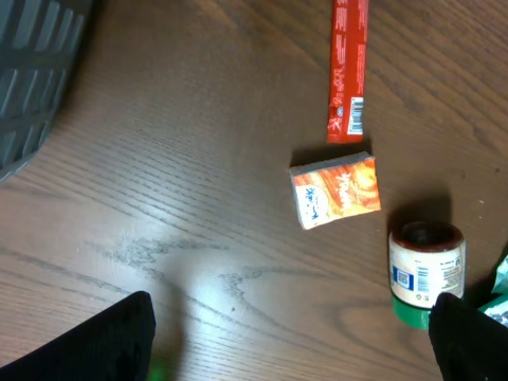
Wrist camera view: which way, up or down, to aim the gripper at the green lid at (412, 315)?
Answer: Down in the wrist-cam view.
To get my fingers lined up with the small orange box at (334, 184), which way and how far do I move sideways?
Answer: 39 mm to the right, approximately.
sideways move needed to align with the green lid at (412, 315)?
Answer: Approximately 115 mm to the right.
For the next grasp on the red stick pack at (346, 38), shift left or shift right?
Answer: Right, that's it.
wrist camera: gripper needs up or down to point at the red stick pack at (346, 38)?
Answer: Shift up.
